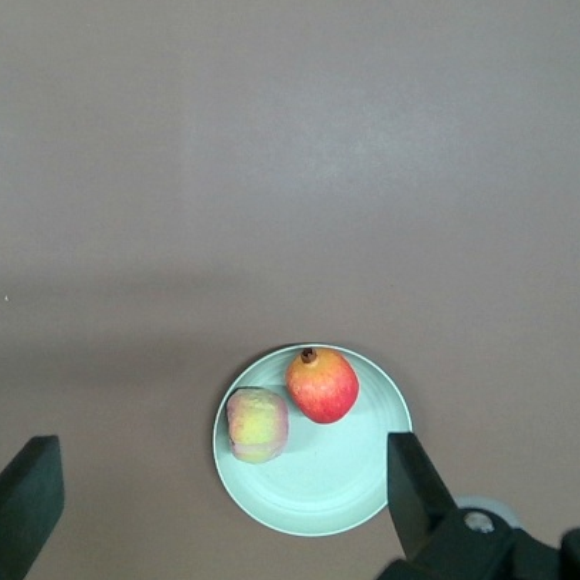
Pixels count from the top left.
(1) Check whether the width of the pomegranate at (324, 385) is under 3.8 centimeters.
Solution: No
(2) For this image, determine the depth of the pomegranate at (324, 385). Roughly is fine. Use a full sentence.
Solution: The camera sees the pomegranate at (324, 385) at a depth of 22 inches.
